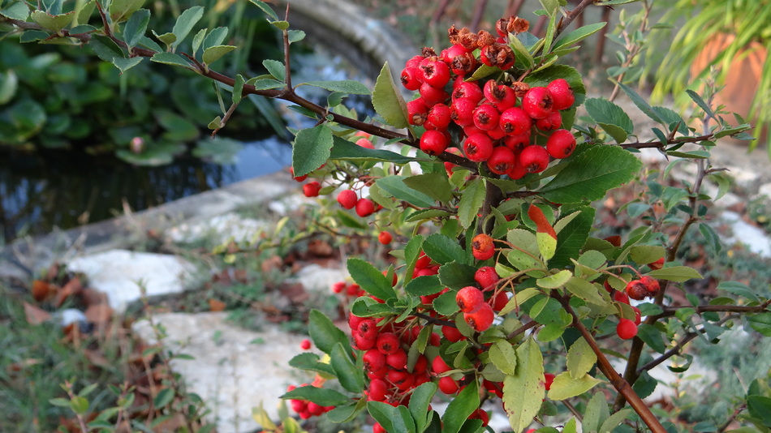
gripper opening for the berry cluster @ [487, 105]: 0.050 m
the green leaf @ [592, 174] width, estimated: 0.015 m
